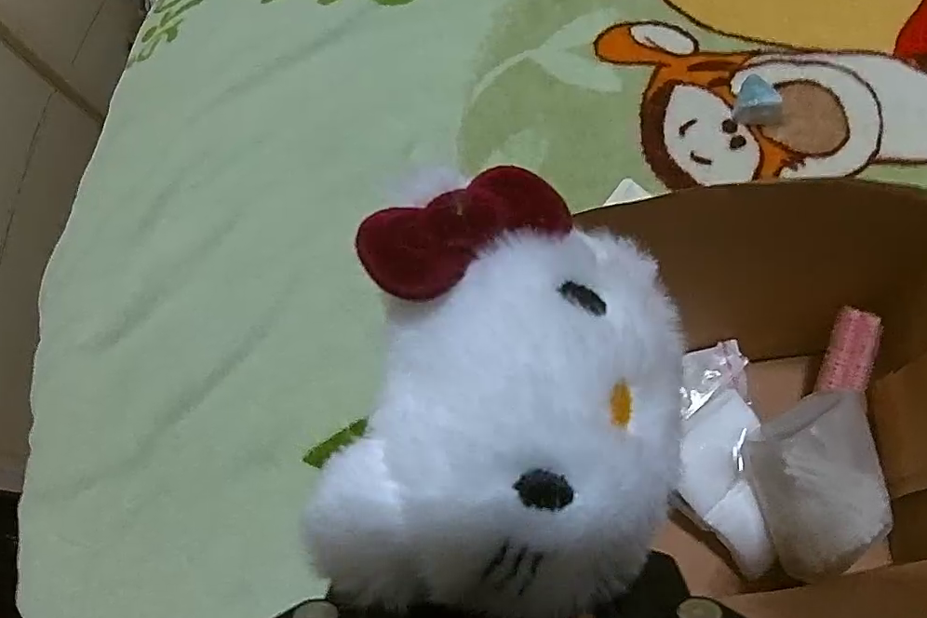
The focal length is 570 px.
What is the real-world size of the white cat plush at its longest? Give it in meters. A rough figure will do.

0.07 m.

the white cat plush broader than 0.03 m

Yes.

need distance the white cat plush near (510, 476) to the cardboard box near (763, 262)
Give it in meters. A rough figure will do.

0.22 m.

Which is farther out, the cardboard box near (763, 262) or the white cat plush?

The cardboard box.

